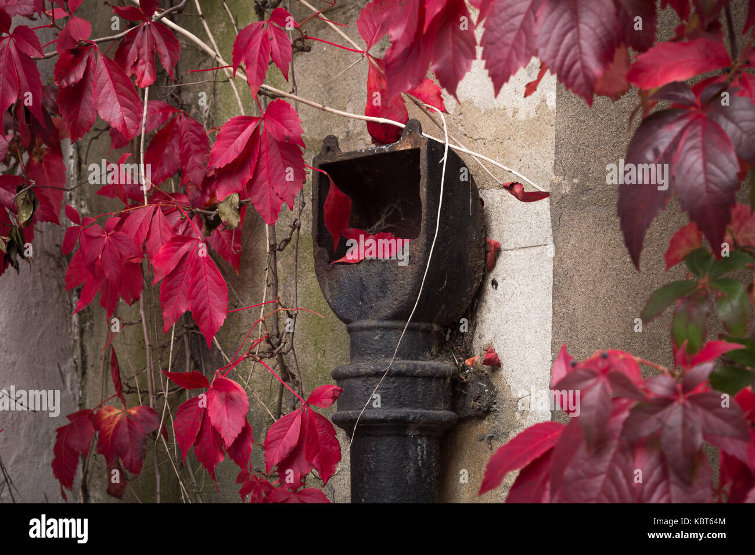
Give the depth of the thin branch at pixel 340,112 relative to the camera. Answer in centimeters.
100.7 centimetres.
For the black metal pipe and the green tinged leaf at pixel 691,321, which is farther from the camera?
The black metal pipe.
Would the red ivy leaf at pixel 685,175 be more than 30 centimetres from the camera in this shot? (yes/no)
Yes.
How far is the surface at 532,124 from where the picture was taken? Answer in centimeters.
103.0 centimetres.
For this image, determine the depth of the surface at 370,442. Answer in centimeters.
101.1 centimetres.
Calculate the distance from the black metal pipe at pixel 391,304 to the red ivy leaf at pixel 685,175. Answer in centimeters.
39.5 centimetres.
